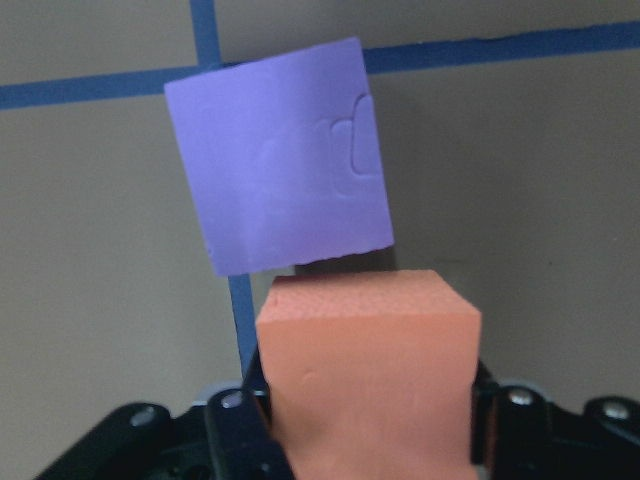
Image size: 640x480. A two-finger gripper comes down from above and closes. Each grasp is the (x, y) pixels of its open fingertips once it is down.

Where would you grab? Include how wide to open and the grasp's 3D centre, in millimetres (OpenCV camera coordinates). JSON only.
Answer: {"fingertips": [[253, 36], [337, 266]], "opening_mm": 85, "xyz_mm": [-11, -29, 166]}

